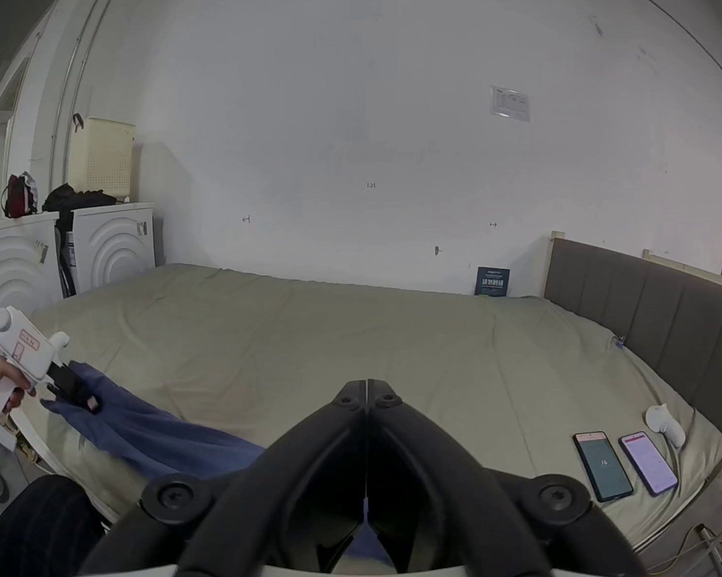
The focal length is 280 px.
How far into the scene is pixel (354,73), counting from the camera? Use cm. 108.7 centimetres
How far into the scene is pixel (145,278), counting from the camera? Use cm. 102.7 centimetres
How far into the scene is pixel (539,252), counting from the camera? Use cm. 123.6 centimetres
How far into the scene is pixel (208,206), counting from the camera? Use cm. 135.0 centimetres
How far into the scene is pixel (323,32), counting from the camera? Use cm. 102.4 centimetres
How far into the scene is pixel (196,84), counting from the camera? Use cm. 114.9 centimetres
